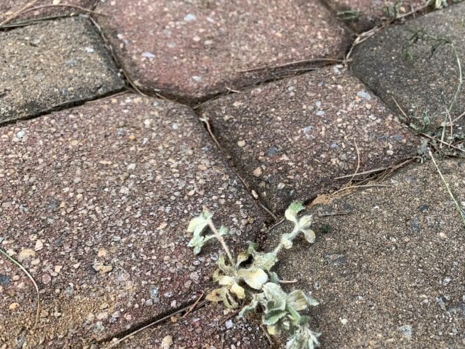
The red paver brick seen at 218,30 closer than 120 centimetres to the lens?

Yes.

